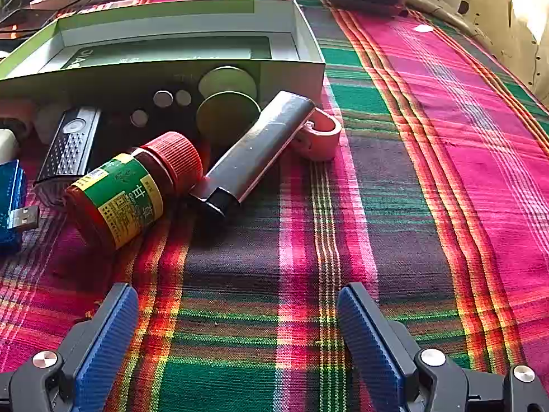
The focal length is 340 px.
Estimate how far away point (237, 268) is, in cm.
13.2
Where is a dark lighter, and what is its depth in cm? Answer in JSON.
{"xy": [254, 153], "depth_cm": 15.3}
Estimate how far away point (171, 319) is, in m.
0.118
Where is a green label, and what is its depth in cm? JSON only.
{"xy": [131, 195], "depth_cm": 12.6}
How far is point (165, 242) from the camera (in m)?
0.141
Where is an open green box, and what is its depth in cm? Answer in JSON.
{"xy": [148, 72], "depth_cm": 18.6}
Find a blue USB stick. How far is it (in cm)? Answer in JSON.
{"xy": [0, 206], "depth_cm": 13.8}
